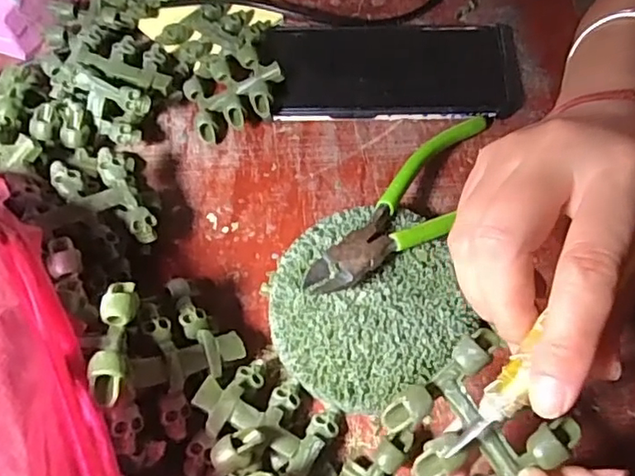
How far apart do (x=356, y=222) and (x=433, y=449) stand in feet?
0.427

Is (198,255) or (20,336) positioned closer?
(20,336)

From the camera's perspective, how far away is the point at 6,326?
0.209m

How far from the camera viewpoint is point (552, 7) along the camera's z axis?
392mm

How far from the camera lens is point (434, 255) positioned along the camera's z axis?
0.290 metres

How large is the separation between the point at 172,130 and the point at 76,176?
0.277 ft

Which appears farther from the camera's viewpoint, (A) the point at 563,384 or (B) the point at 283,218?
(B) the point at 283,218

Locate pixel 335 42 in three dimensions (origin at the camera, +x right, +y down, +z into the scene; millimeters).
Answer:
(13, -133, 380)

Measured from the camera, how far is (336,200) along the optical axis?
336mm

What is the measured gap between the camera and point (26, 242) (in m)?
0.241

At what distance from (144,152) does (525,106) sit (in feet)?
0.797

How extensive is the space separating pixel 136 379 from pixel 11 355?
0.055 m

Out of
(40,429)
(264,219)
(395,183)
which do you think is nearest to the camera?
(40,429)

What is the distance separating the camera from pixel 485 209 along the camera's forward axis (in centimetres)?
19.8

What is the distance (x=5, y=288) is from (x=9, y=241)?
0.081ft

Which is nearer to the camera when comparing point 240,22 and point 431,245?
point 431,245

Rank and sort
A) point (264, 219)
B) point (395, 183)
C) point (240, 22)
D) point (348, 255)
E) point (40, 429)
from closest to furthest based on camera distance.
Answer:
point (40, 429), point (348, 255), point (395, 183), point (264, 219), point (240, 22)

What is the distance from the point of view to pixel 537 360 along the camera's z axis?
0.179m

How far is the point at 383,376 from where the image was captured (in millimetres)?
265

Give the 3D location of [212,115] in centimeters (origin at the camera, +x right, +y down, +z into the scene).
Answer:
(-6.5, -7.7, 36.0)

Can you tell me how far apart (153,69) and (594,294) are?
0.292 metres

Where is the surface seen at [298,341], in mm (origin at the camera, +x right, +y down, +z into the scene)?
(-9, 49, 279)

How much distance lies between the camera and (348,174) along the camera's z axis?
0.344 m
